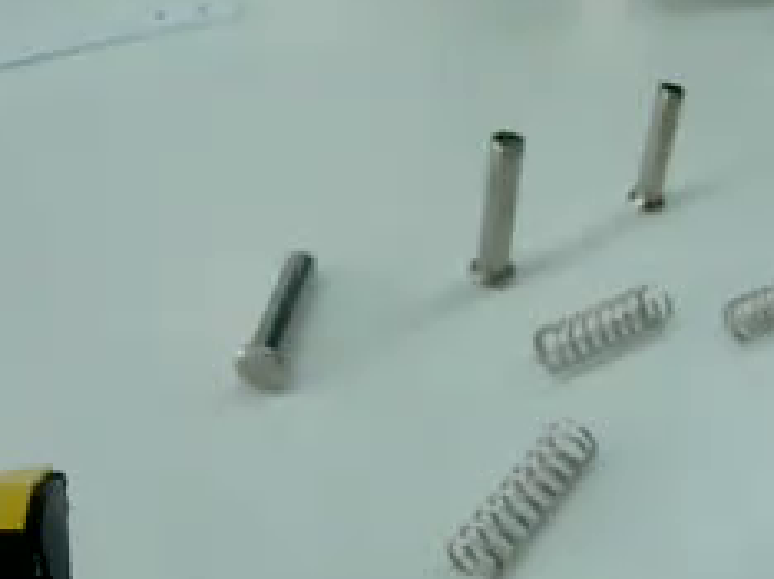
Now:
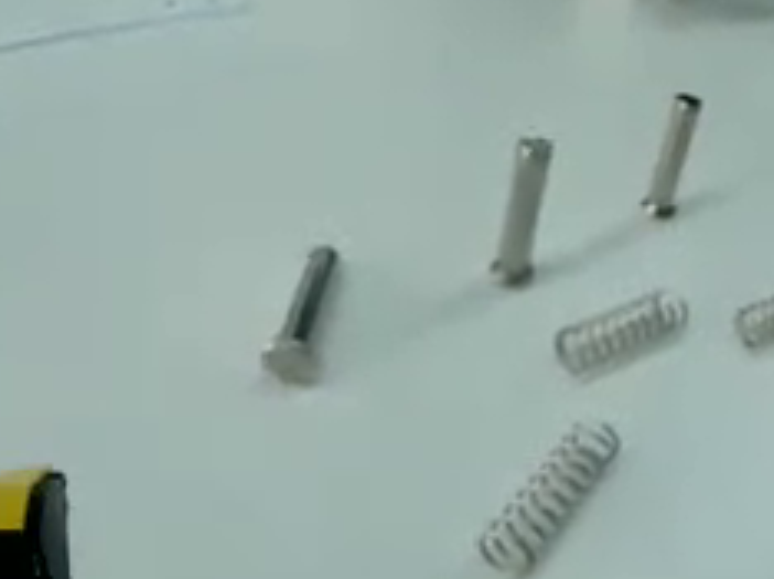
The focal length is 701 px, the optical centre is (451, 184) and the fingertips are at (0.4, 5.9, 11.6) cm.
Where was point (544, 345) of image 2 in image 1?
[523, 345]
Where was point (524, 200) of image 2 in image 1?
[500, 197]
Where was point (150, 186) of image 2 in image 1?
[135, 199]
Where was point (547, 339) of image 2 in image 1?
[526, 338]
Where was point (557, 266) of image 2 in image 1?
[539, 264]
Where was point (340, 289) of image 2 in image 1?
[316, 295]
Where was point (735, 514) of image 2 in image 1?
[721, 515]
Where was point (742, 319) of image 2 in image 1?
[732, 311]
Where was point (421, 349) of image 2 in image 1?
[398, 352]
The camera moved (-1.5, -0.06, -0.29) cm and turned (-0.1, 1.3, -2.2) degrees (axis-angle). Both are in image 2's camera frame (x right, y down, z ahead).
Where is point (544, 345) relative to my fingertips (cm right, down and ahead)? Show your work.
In image 1: (523, 345)
Lens distortion: small
Corrected for the turn = (523, 345) rotated by (0.1, -1.3, 2.2) degrees = (501, 346)
Parallax in x = 501 - 544 = -43 px
Pixels from centre = 501 - 451 = 50 px
Depth = (focal length · move right - pixels from centre · move ahead) / parallax = (701 · (-1.5) - 50 · (-0.29)) / (-43) = (-1051.5 - (-14.5)) / (-43) = -1037 / (-43) = 24.1 cm
Right of the camera ≈ 3.3 cm
Down from the camera ≈ 5.7 cm
From the fingertips = (right, down, depth) - fingertips = (3.3, 5.7, 24.1) - (0.4, 5.9, 11.6) = (2.9, -0.2, 12.5) cm
Between the fingers? no
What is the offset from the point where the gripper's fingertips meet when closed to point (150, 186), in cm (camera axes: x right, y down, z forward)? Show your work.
In image 1: (135, 199)
Lens distortion: too large to triangulate
Depth ≈ 29.5 cm
Right of the camera ≈ -13.6 cm
Down from the camera ≈ 0.1 cm
From the fingertips = (right, down, depth) - fingertips = (-13.6, 0.1, 29.5) - (0.4, 5.9, 11.6) = (-14.0, -5.8, 17.9) cm
Between the fingers? no
